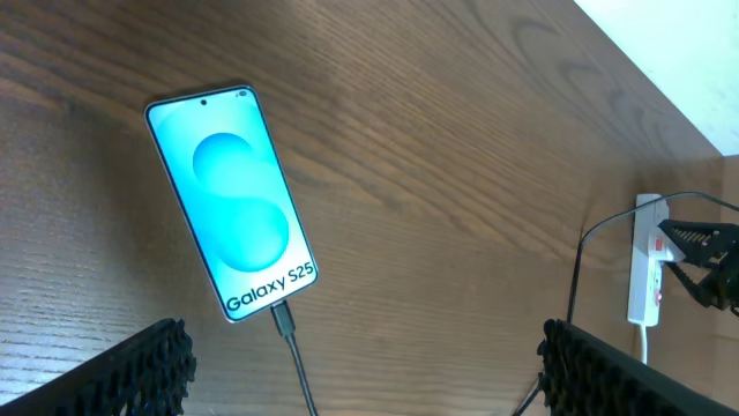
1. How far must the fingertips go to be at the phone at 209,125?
Around 196 mm to the phone at 209,125.
